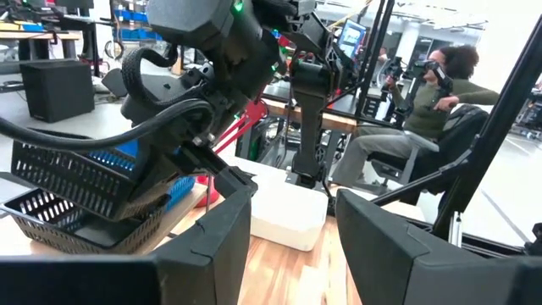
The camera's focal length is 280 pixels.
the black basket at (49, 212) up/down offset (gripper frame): Down 13.8 centimeters.
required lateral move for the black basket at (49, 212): Left.
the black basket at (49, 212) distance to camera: 35.8 centimeters.
